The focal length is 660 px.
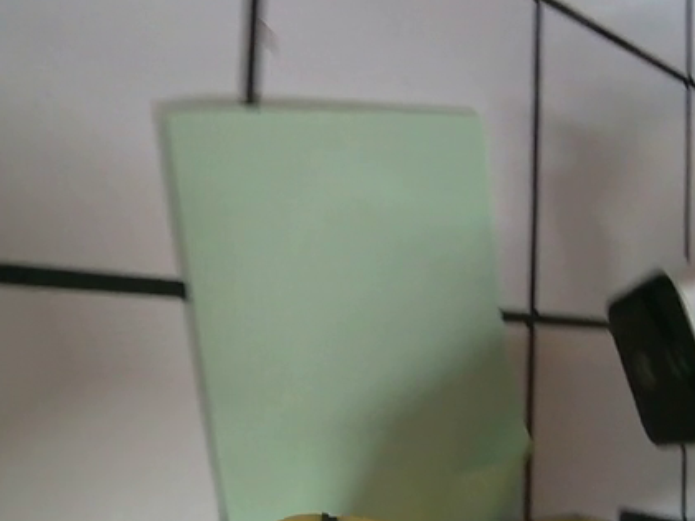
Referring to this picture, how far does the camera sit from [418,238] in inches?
6.67

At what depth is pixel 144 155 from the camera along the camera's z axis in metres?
0.124

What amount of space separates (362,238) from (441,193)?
3.1 cm

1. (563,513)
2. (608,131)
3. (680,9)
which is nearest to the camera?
(563,513)

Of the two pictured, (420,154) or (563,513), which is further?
(563,513)

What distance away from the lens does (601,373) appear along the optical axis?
22.0cm

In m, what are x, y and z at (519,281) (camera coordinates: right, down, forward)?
(0.050, 0.006, 0.194)

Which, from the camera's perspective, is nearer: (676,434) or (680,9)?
(676,434)

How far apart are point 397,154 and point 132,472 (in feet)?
0.319

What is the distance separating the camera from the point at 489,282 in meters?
0.186

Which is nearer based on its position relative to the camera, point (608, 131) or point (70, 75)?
point (70, 75)

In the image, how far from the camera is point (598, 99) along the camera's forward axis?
22.8 centimetres

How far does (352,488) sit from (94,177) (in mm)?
89

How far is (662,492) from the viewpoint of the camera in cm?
24.2

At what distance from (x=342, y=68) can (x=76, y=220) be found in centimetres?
7.3

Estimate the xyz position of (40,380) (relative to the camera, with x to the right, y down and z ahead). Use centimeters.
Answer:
(-5.3, 2.1, 10.9)

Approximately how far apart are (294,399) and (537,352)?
8.9cm

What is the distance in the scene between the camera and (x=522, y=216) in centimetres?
19.7

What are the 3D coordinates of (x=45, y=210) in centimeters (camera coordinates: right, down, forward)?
(-5.3, -0.9, 11.2)

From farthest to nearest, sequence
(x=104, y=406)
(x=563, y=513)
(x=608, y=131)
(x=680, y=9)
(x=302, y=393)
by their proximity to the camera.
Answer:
(x=680, y=9) > (x=608, y=131) > (x=563, y=513) > (x=302, y=393) > (x=104, y=406)

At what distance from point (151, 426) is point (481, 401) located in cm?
9.6

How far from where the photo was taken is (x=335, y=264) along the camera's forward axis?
0.152 metres

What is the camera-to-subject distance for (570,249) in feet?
0.695
